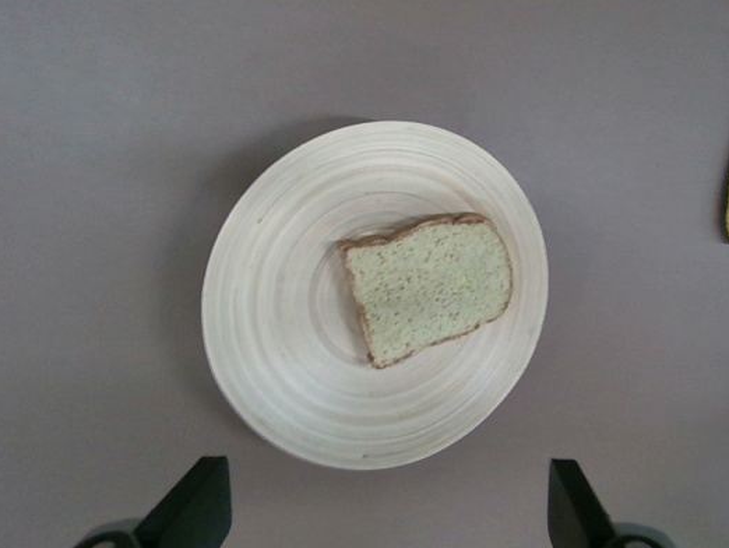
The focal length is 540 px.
how far ahead of the gripper tips is the plate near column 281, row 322 along its axis
(in cm)
Answer:
Around 29.8 centimeters forward.
how far left right up down to get on the plate
(in cm)
Answer:
Translate 11.1 centimeters left and 0.5 centimeters up.
